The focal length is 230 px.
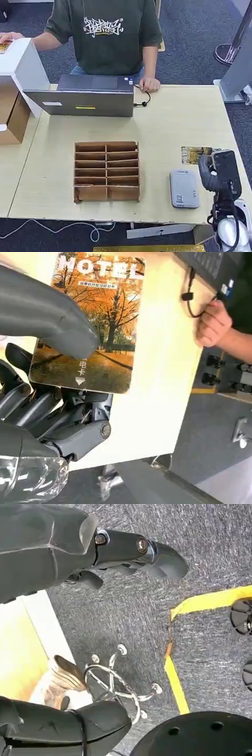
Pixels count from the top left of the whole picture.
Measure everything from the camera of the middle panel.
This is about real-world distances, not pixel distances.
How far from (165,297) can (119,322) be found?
0.334 metres

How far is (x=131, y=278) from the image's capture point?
13.0 centimetres

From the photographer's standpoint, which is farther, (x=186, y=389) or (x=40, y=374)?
(x=186, y=389)

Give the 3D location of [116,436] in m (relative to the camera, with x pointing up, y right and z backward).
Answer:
(-0.112, -0.019, -0.430)

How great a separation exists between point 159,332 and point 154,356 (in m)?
0.047

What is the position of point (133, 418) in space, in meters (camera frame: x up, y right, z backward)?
(-0.080, 0.014, -0.453)

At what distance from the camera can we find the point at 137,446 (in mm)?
482

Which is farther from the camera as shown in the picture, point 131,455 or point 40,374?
point 131,455

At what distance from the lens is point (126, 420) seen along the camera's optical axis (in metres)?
0.438

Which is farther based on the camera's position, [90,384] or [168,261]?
[168,261]

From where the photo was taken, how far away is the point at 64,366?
120mm

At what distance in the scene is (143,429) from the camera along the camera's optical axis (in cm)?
48.0

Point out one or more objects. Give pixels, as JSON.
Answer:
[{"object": "card", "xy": [96, 315]}]

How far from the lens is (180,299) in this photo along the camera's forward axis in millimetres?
463

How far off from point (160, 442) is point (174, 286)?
0.333m

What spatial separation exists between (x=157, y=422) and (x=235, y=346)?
287 millimetres

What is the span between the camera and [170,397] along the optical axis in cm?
52.0

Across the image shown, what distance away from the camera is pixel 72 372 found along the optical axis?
0.393 feet
